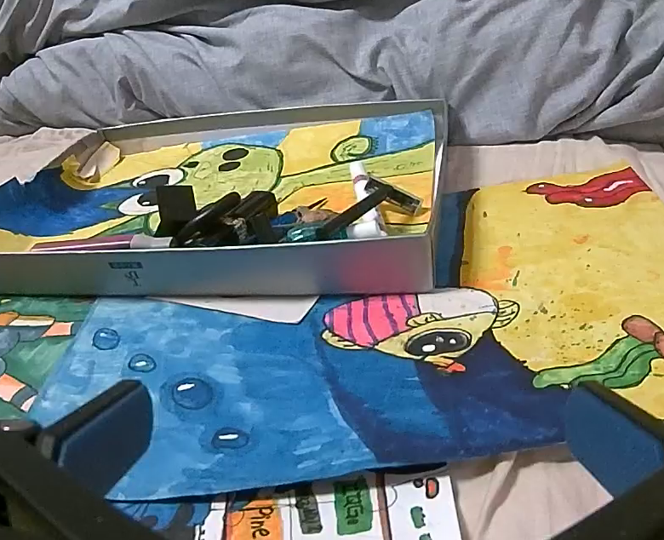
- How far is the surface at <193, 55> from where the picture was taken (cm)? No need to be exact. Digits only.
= 63
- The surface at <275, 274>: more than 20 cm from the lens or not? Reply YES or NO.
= YES
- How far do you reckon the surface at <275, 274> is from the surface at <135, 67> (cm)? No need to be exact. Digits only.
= 43
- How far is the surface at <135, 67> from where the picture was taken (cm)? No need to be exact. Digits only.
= 65
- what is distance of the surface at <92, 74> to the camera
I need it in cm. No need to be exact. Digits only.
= 67
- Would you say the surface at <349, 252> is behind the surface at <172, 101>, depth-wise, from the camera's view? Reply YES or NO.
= NO
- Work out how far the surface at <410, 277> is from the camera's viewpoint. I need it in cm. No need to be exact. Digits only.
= 33
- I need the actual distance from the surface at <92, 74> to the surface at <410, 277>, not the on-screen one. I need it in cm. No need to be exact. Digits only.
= 52
